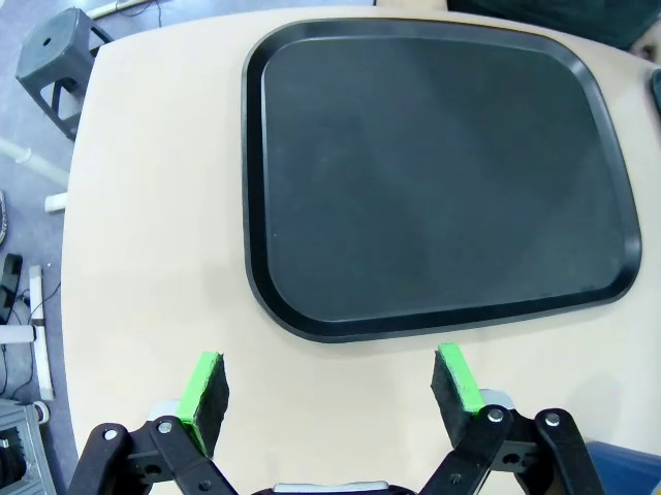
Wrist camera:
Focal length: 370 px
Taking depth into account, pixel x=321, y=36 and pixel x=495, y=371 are 0.310 m apart.
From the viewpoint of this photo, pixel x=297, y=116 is 0.276 m away.
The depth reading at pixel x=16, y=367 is 1.012 m.
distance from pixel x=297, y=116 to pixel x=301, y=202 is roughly 0.071 m
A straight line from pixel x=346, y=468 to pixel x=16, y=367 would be 1.460 m long.
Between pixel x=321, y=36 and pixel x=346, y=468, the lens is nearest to pixel x=346, y=468.
